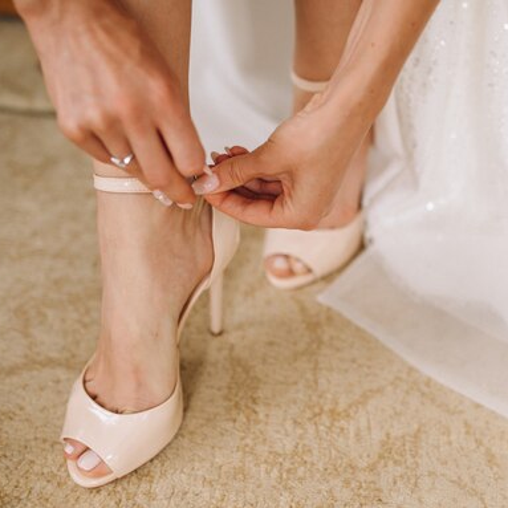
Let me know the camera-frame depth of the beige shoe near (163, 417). 653 millimeters
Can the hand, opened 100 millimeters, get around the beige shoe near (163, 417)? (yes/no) yes
